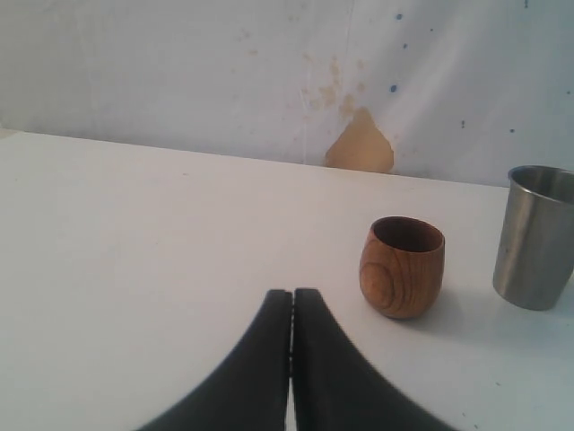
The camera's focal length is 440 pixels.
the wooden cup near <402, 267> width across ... 2.4 inches
